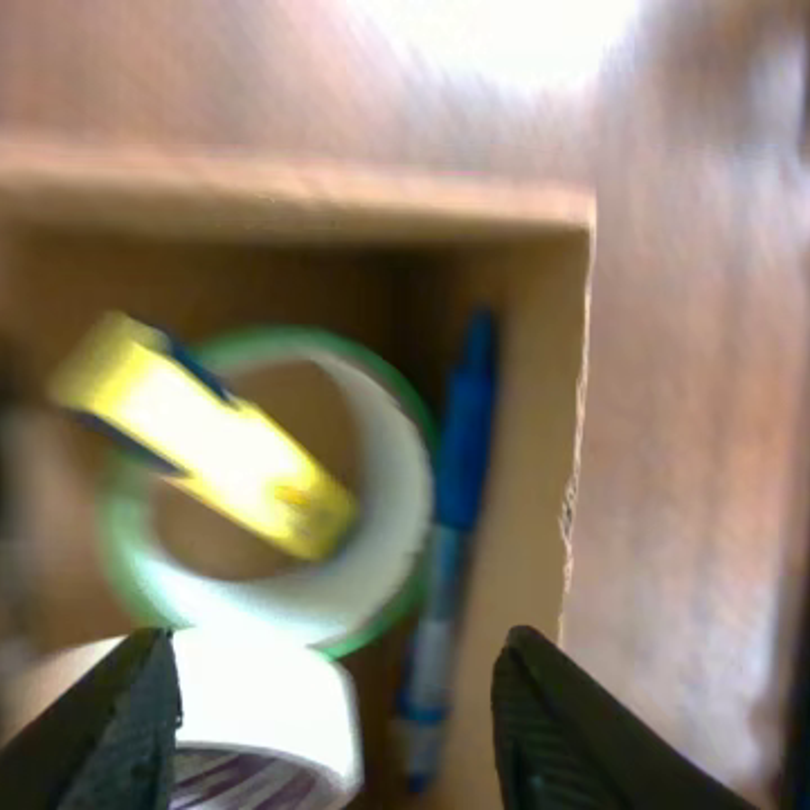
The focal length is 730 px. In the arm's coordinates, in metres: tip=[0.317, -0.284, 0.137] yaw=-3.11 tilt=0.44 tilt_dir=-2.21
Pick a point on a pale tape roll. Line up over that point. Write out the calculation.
Pale tape roll: at (325, 606)
Spot straight below the gripper: (240, 496)
Gap right in the picture ~ 0.027 m
Gap up in the picture ~ -0.038 m
Picture right, in the arm's axes = (cos(yaw), sin(yaw)) = (cos(-3.11), sin(-3.11)) = (-1.000, -0.032)
Picture up, in the arm's axes = (-sin(yaw), cos(yaw)) = (0.032, -1.000)
Move = gap right * picture right + gap up * picture up = 0.027 * (-1.000, -0.032) + (-0.038) * (0.032, -1.000) = (-0.028, 0.037) m
Goal = tip + move = (0.317, -0.284) + (-0.028, 0.037) = (0.289, -0.247) m
Distance to move = sqrt((-0.028)**2 + 0.037**2) = 0.046 m
Lined up before the move (within 0.02 m)? 0.046 >= 0.02, so no
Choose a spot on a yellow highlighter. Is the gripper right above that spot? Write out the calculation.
Yellow highlighter: at (129, 381)
Spot straight below the gripper: (240, 496)
Gap right in the picture ~ -0.026 m
Gap up in the picture ~ 0.032 m
Picture right, in the arm's axes = (cos(yaw), sin(yaw)) = (cos(-3.11), sin(-3.11)) = (-1.000, -0.032)
Picture up, in the arm's axes = (-sin(yaw), cos(yaw)) = (0.032, -1.000)
Move = gap right * picture right + gap up * picture up = -0.026 * (-1.000, -0.032) + 0.032 * (0.032, -1.000) = (0.027, -0.031) m
Goal = tip + move = (0.317, -0.284) + (0.027, -0.031) = (0.344, -0.315) m
Distance to move = sqrt(0.027**2 + (-0.031)**2) = 0.041 m
Lined up (within 0.02 m)? 0.041 >= 0.02, so no
